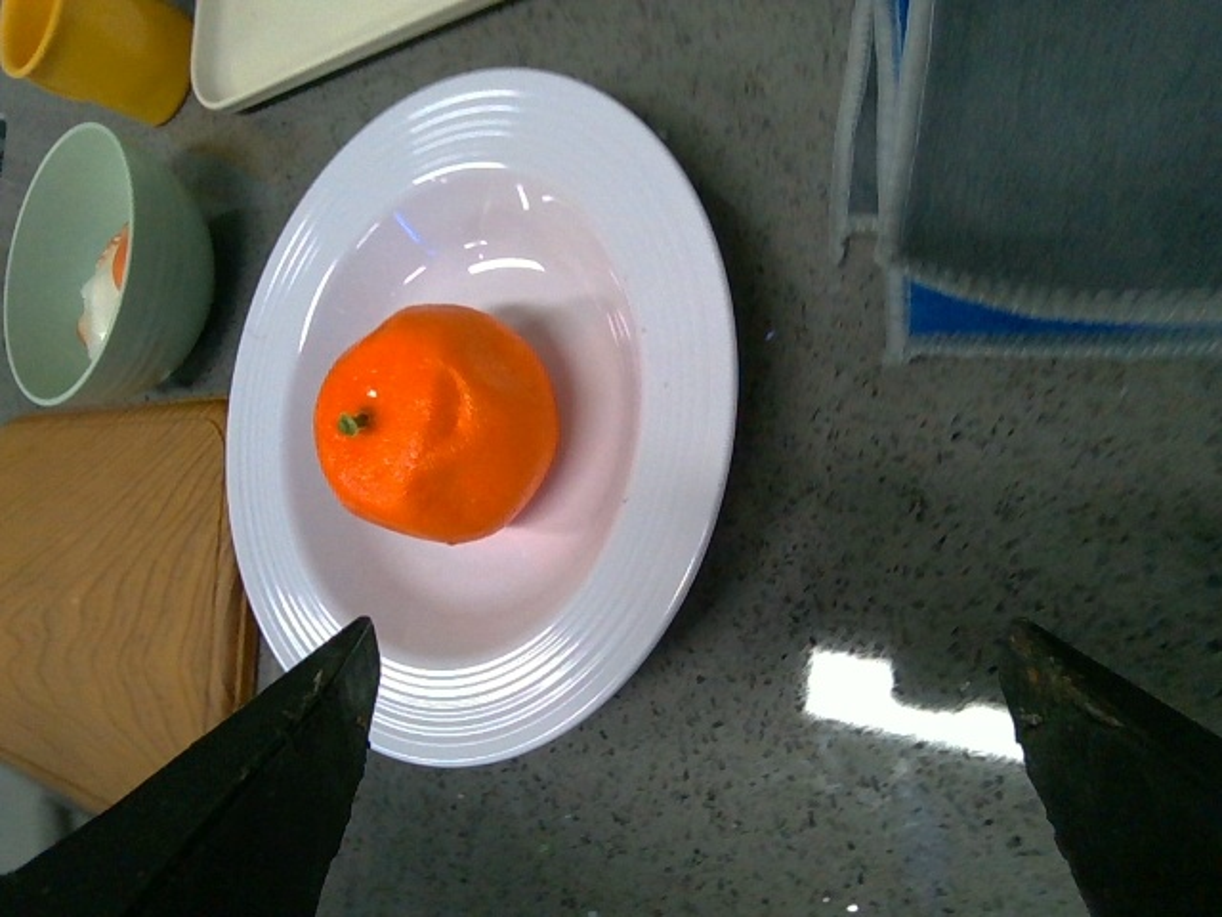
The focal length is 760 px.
The span of the orange seen at (434,411) from edge to edge is 7.1 centimetres.
Relative to the camera, the plate seen at (510,195) sits at a depth of 24.7 centimetres.
